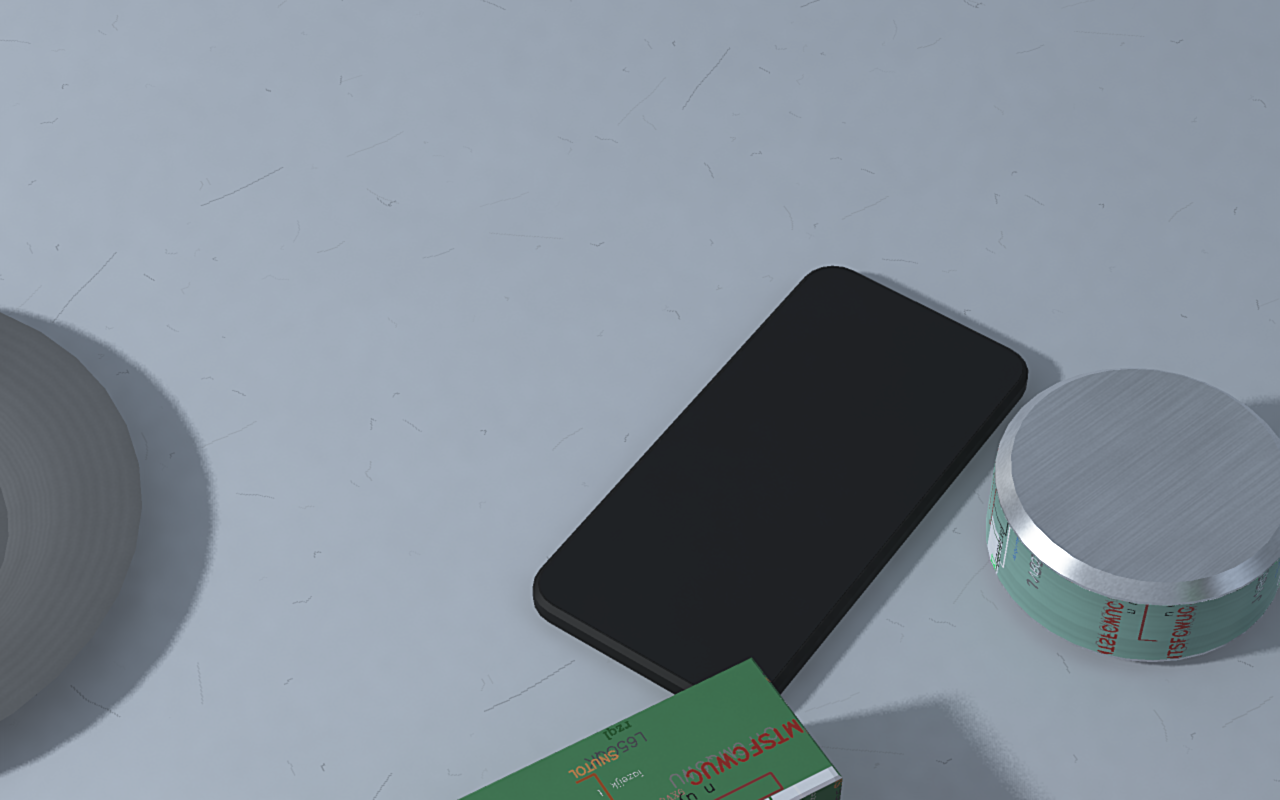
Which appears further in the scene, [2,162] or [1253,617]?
[2,162]

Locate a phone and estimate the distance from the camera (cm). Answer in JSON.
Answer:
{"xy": [781, 486], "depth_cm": 87.1}

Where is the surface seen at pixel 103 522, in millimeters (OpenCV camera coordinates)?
(-152, 35, 853)

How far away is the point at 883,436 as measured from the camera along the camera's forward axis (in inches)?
34.79

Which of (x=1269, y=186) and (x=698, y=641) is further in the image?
(x=1269, y=186)

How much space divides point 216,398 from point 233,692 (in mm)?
108

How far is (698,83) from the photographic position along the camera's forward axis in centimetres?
99.3

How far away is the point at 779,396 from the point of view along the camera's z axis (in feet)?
2.931

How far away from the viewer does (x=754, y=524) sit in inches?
33.92

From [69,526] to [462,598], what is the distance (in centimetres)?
11.3

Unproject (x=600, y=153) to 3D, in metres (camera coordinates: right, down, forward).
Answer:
(-0.013, -0.079, 0.971)

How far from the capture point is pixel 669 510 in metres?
0.865

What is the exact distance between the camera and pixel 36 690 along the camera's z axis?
814 millimetres

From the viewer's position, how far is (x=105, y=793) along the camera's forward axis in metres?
0.809

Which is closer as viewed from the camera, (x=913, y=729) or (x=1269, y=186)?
(x=913, y=729)

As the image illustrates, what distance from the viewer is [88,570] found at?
0.842m

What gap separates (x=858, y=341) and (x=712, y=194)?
8.2 cm

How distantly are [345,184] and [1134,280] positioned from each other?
0.250m
